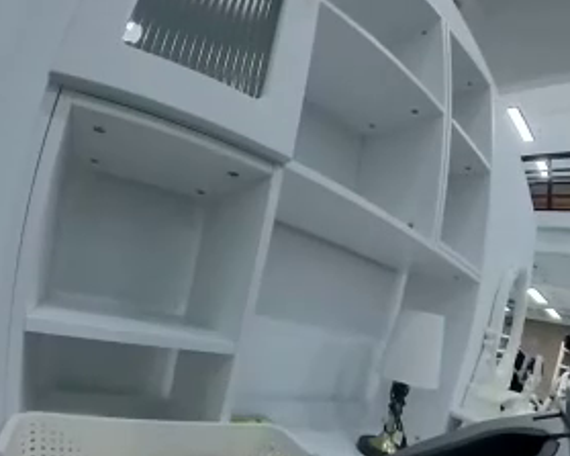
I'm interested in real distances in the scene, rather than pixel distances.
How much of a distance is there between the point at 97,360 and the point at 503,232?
6.171 feet

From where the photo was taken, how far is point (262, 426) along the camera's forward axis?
37.6cm

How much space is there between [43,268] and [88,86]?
9.28 inches

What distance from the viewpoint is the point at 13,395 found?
0.209 m

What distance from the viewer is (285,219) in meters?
0.704

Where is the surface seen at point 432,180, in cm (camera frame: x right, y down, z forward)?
(32.4, -11.3, 69.7)

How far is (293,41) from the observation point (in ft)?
1.459

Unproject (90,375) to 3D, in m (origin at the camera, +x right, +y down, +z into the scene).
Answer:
(-0.353, 0.255, 0.445)

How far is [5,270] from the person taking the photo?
227 mm

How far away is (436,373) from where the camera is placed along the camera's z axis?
0.669 m

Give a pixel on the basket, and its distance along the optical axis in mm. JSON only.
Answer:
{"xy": [107, 452], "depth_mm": 254}

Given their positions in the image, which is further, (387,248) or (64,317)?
(387,248)

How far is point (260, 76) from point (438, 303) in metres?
0.780

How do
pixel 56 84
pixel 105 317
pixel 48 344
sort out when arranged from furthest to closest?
pixel 48 344
pixel 105 317
pixel 56 84

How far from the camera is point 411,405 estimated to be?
2.616 feet

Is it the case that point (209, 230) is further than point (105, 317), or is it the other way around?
point (209, 230)

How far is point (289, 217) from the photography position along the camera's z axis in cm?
67.8

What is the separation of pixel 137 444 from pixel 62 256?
0.343m
